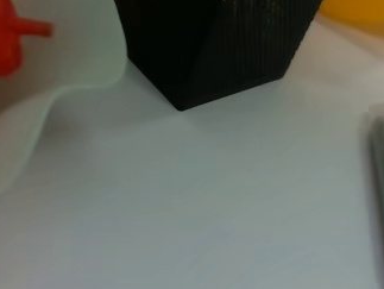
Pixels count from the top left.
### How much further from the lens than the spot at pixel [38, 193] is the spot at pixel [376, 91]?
About 118 millimetres

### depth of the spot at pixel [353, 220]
About 306 millimetres

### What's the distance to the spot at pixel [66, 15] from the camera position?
About 263 millimetres

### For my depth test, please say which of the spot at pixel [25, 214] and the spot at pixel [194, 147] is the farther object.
The spot at pixel [194, 147]

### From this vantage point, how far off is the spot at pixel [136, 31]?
About 326 millimetres

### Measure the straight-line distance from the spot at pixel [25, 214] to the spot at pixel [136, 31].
About 109 millimetres

